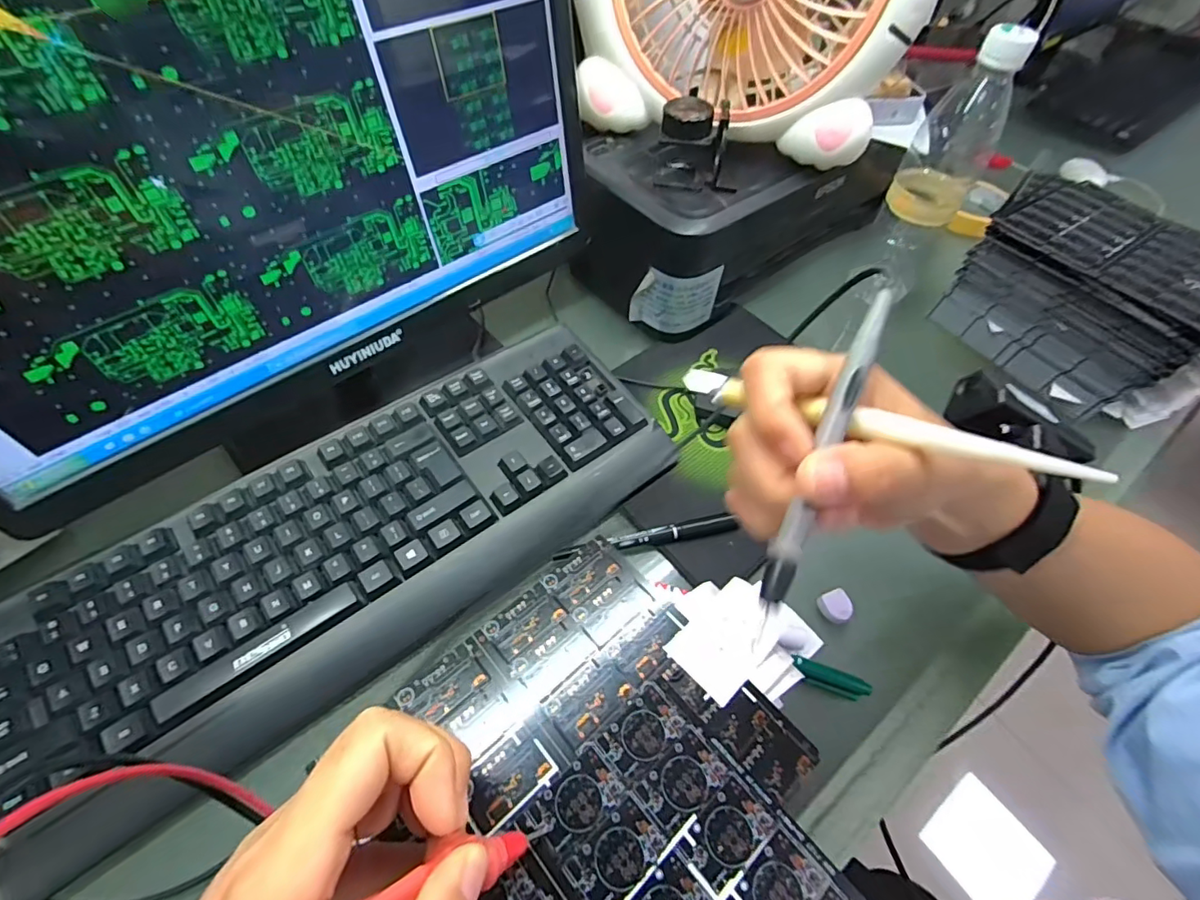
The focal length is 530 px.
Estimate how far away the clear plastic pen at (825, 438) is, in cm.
19.6
